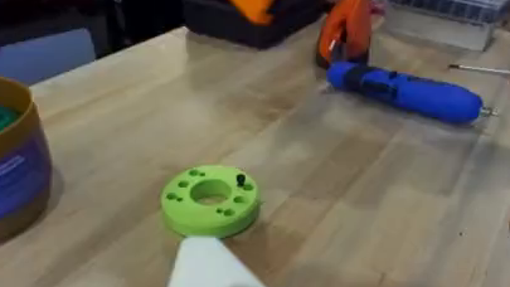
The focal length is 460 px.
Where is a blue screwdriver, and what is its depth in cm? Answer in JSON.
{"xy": [441, 101], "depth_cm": 56.2}
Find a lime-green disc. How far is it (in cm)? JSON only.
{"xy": [209, 196], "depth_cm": 44.2}
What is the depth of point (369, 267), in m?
0.38
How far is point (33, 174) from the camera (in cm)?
38.0
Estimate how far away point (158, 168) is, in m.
0.48
